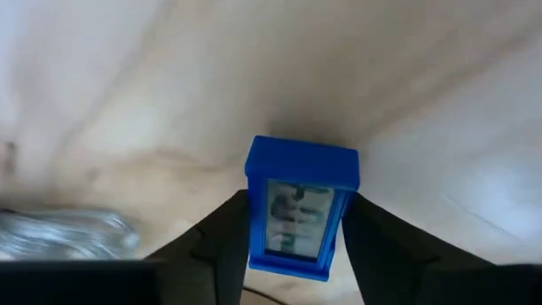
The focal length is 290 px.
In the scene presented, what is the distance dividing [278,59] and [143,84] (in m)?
0.05

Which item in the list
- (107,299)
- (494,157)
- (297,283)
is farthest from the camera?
(297,283)

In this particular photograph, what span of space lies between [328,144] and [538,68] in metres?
0.06

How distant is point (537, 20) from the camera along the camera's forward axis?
0.07 meters

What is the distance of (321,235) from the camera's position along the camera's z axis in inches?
4.06

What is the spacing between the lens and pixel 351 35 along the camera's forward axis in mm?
76

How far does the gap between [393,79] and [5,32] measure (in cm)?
12.6

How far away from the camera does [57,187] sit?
5.94 inches

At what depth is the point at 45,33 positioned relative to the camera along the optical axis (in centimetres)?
9.4

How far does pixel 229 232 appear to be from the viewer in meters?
0.07

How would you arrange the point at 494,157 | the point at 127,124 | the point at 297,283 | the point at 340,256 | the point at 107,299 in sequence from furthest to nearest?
1. the point at 297,283
2. the point at 340,256
3. the point at 127,124
4. the point at 494,157
5. the point at 107,299

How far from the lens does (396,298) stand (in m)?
0.07

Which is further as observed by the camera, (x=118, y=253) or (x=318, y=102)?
(x=118, y=253)

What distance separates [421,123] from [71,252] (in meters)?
0.18

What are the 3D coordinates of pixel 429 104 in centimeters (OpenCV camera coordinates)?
(4.6, -1.4, 8.3)

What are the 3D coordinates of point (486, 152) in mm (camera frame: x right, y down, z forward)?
(67, 0, 89)

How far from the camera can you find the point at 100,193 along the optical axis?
0.15 metres

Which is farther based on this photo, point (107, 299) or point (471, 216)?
point (471, 216)

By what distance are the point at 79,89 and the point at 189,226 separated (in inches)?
3.18

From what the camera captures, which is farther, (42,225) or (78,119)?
(42,225)

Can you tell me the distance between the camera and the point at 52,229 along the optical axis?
0.484 ft

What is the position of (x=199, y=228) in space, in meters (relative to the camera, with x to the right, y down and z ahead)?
(-0.018, 0.019, 0.074)

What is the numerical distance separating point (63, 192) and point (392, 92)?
0.545 ft
